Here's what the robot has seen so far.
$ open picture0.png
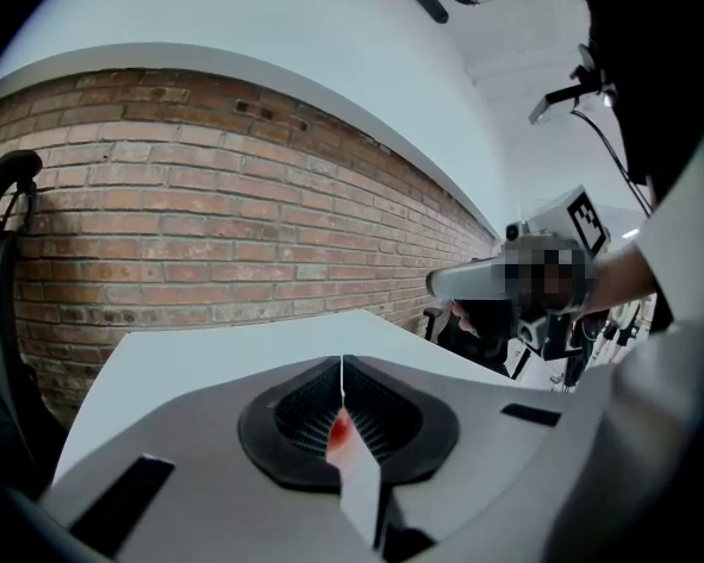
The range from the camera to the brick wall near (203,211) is 331 mm.
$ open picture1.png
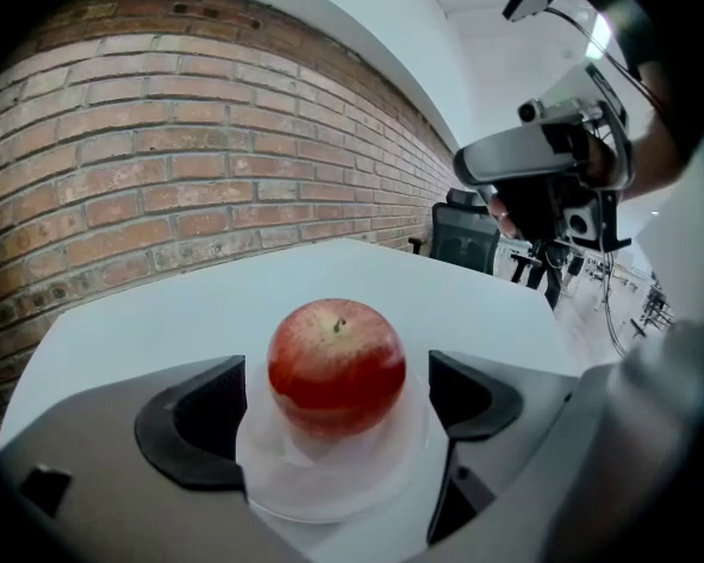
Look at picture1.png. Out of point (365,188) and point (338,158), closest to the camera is point (338,158).
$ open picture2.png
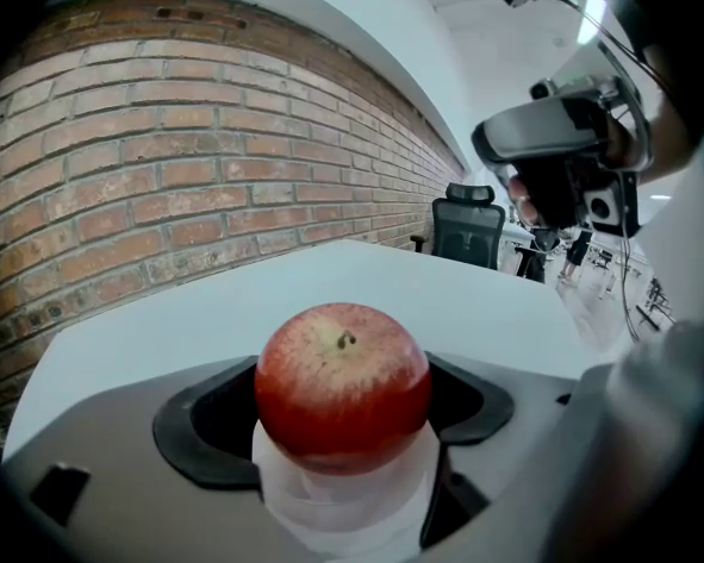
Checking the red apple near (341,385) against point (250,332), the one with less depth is the red apple near (341,385).
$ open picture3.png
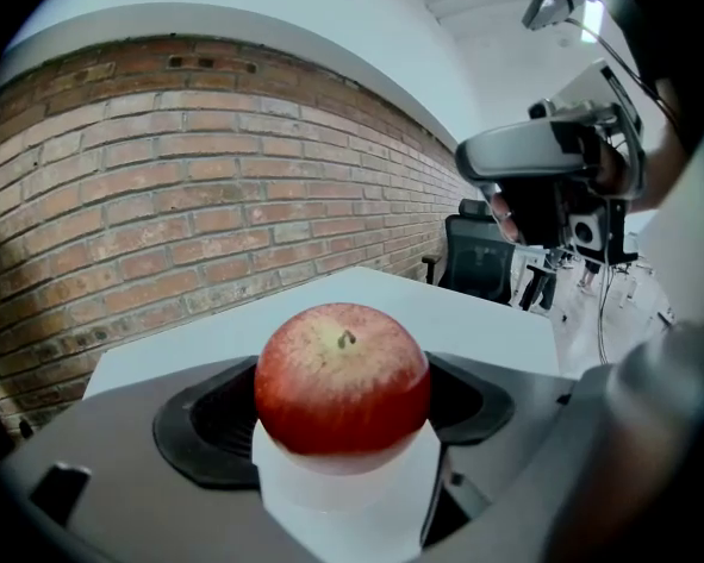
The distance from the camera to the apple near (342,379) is 69 mm.
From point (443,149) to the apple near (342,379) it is 1585 mm.
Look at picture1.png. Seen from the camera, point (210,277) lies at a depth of 281 mm.
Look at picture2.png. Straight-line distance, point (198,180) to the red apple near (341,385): 404 mm.
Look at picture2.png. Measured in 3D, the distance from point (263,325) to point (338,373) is 160 mm.
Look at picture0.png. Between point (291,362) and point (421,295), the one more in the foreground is point (291,362).
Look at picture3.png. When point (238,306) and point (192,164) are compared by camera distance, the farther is point (238,306).
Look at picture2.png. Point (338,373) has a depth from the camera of 71 mm.
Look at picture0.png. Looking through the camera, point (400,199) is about 760 mm away.
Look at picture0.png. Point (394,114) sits 462 mm from the camera.
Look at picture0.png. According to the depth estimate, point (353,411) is 97 mm from the camera.
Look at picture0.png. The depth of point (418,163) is 687 mm.
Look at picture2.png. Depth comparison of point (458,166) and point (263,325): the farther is point (458,166).
